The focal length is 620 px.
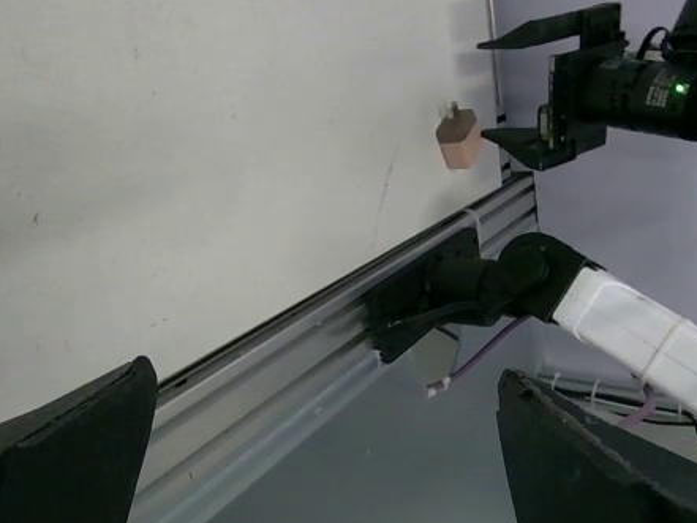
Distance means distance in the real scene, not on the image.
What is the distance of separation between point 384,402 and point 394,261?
127 mm

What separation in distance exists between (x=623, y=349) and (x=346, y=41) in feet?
1.051

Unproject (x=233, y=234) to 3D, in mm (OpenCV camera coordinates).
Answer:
(-75, -17, 405)

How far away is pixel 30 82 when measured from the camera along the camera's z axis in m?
0.300

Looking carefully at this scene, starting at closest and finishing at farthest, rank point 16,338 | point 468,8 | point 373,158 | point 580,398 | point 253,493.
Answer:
point 16,338
point 253,493
point 373,158
point 468,8
point 580,398

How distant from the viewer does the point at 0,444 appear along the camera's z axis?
0.295 feet

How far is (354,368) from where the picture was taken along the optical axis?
51.3 centimetres

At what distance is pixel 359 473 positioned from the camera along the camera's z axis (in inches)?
20.63

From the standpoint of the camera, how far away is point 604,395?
81.4 cm

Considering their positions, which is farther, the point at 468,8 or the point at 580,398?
the point at 580,398

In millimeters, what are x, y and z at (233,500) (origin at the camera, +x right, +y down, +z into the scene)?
(-78, 161, 407)

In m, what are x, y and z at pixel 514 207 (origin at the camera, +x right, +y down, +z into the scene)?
(0.204, -0.065, 0.765)

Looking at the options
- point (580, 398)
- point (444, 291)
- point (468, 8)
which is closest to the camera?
point (444, 291)

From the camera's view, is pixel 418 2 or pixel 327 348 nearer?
pixel 327 348

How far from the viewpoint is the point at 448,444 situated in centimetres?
65.4

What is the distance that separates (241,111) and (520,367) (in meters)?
0.559

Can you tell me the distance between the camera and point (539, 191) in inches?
32.18

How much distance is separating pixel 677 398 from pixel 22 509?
46.5 cm

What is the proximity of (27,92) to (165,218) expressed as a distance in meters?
0.097

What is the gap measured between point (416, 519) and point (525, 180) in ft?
1.430

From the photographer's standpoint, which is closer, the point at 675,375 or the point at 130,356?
the point at 130,356

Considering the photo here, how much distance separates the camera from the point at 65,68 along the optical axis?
313mm

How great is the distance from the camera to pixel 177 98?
36.8 cm
